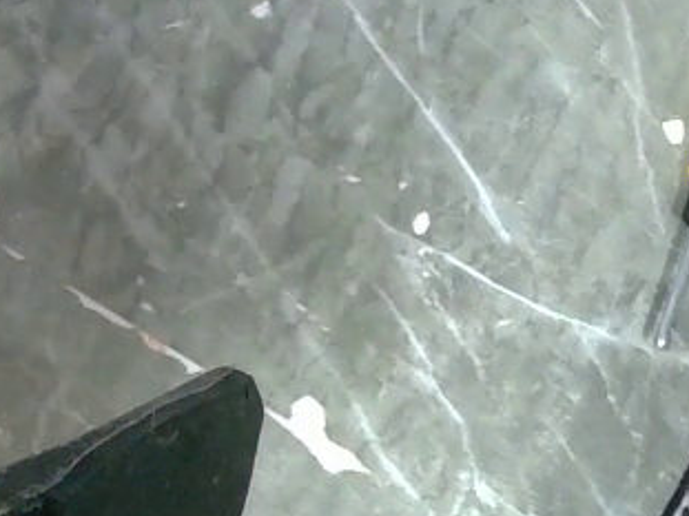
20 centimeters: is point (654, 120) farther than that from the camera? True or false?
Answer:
true
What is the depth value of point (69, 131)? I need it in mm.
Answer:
roughly 351 millimeters
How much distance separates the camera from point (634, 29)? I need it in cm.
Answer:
roughly 36 centimeters
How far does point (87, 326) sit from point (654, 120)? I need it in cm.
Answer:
roughly 22 centimeters
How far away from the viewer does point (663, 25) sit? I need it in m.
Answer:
roughly 0.37 meters
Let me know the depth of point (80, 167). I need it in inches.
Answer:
roughly 14 inches
